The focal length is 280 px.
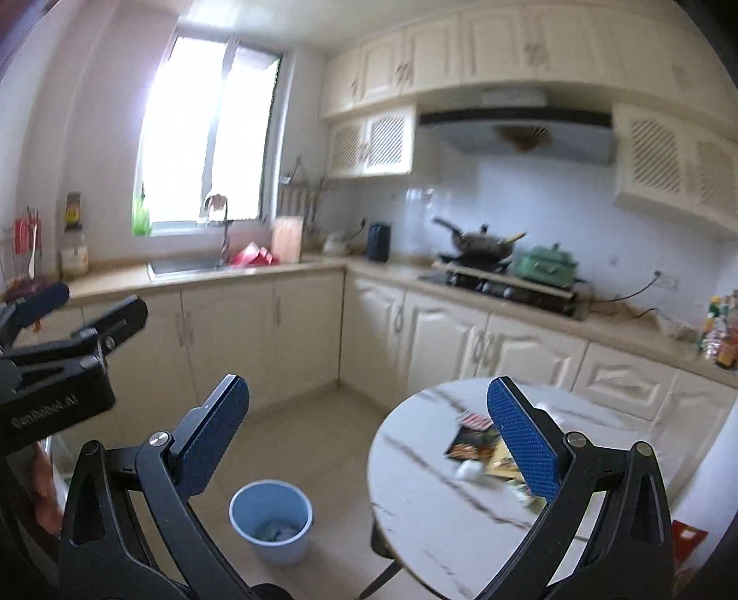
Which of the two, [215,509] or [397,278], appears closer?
[215,509]

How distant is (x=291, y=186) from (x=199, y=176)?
61.6 centimetres

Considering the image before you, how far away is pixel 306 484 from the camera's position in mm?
954

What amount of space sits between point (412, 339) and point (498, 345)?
40.0 centimetres

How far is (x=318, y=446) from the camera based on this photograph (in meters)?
1.187

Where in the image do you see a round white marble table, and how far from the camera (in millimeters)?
(439, 507), 275 millimeters

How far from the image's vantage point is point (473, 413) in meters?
0.473

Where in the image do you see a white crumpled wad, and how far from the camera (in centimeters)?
(469,471), 33.3 centimeters

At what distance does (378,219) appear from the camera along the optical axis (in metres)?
1.981

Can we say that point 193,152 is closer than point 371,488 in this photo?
No

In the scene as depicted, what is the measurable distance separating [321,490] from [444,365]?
733 millimetres

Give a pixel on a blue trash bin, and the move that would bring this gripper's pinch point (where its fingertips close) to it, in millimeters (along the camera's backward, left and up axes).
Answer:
(272, 526), offset (-533, 299, -701)

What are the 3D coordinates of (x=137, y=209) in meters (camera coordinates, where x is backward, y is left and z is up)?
(-1.083, 1.181, 0.455)

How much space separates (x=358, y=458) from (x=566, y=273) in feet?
3.779

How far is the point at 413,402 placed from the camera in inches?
20.03

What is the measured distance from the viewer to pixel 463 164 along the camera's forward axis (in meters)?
1.499

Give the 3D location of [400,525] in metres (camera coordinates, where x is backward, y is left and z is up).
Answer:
(-0.252, -0.041, -0.263)

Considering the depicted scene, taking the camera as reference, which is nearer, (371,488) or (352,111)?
(371,488)

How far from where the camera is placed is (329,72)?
1.605m

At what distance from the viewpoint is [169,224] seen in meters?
1.300
